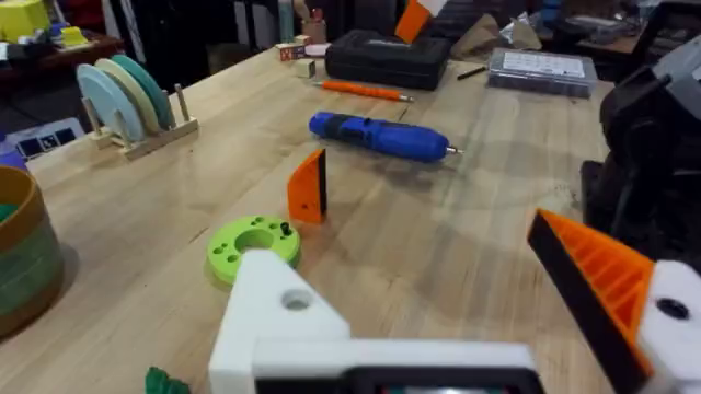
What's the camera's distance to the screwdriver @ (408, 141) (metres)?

About 0.538 m.

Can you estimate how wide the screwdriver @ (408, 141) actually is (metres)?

About 0.043 m.

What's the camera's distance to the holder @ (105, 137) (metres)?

About 0.583 m.

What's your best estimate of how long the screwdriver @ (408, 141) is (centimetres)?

About 22.8 cm.

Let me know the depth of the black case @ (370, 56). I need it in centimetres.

About 77.6 cm.

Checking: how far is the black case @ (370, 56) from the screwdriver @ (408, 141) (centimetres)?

About 31.4 cm.

